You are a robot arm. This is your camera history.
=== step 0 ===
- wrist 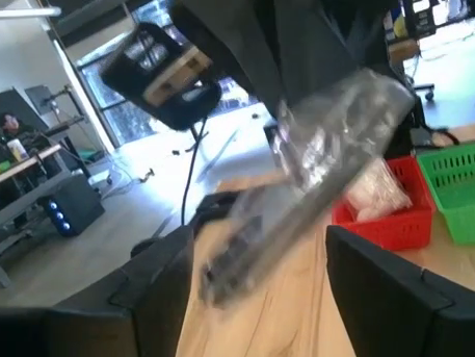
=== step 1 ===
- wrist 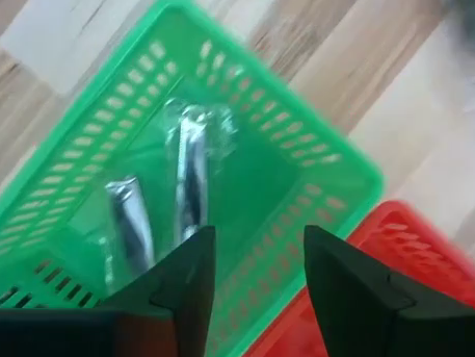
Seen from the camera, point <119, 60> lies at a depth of twelve centimetres.
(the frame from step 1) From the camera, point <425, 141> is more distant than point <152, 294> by thirteen centimetres.
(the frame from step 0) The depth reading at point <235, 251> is nine centimetres.
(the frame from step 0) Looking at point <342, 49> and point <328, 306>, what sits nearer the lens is point <342, 49>.
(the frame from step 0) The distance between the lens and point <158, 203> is three hundred forty-five centimetres.
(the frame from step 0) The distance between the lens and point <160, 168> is four hundred fifty-two centimetres.
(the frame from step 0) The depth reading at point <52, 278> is two hundred seventy-seven centimetres.
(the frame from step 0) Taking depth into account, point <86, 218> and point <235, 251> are three hundred eighty-seven centimetres apart.
